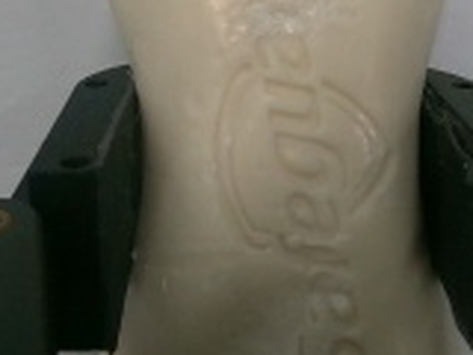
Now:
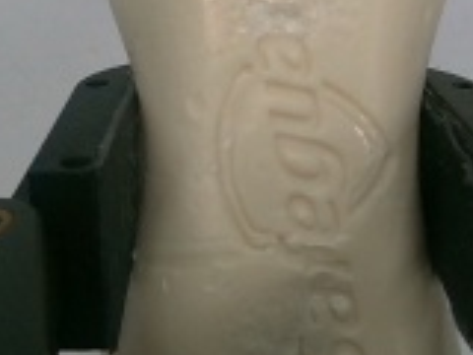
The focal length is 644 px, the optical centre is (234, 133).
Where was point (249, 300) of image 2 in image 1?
moved
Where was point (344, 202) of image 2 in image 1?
moved
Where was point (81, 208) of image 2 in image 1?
on the gripper
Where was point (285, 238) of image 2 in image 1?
moved
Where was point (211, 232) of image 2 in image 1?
moved
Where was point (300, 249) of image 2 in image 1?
moved
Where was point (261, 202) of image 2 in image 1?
moved
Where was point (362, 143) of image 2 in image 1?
moved
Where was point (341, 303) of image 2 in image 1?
moved
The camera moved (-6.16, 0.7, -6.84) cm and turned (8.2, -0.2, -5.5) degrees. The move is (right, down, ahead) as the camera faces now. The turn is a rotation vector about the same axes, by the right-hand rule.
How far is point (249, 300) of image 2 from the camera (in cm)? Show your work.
In image 1: it moved, so can't triangulate
Estimated depth ≈ 7.5 cm
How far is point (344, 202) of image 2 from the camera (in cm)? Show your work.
In image 1: it moved, so can't triangulate
Estimated depth ≈ 7.6 cm
